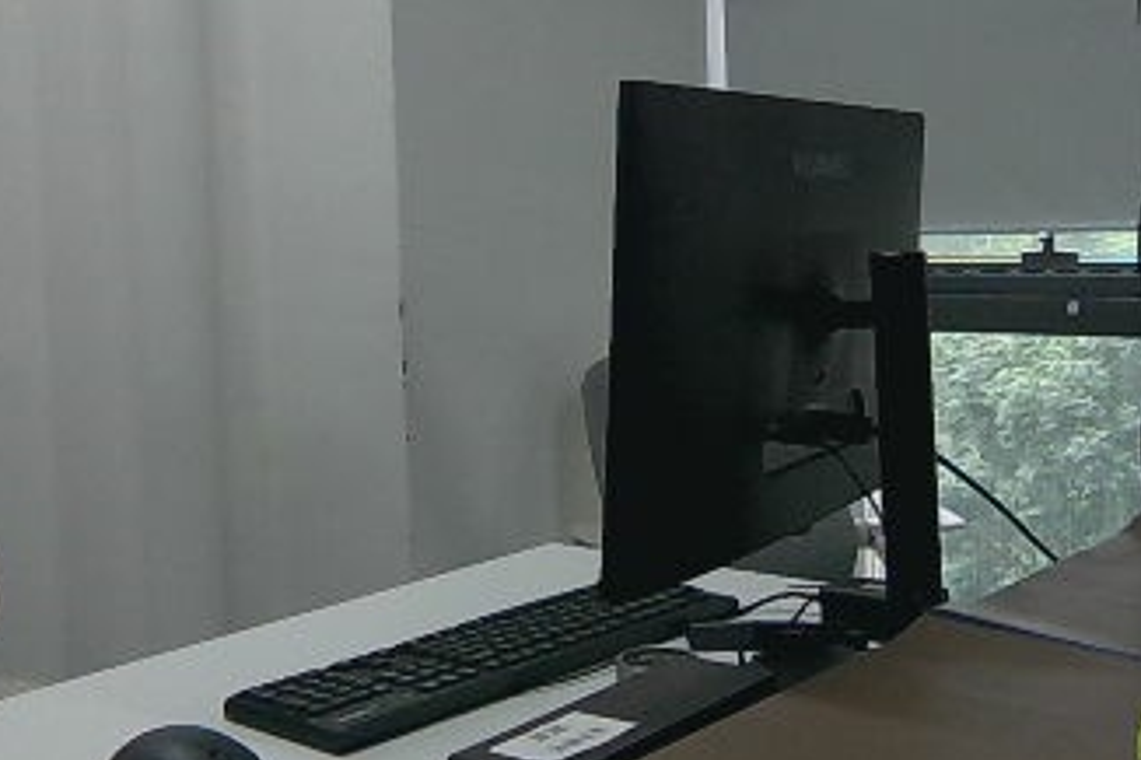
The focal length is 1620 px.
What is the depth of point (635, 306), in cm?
96.0
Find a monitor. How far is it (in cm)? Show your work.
Pixel: (768, 295)
Edge pixels: (772, 540), (791, 99)
Size in the image = √((791 - 772)² + (540 - 99)²) = 441 px
Real size ≈ 31.2 cm
Distance = focal length · real size / size in the image = 1620 · 31.2 / 441 = 114.6 cm
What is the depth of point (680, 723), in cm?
97.3
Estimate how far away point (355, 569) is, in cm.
240.2
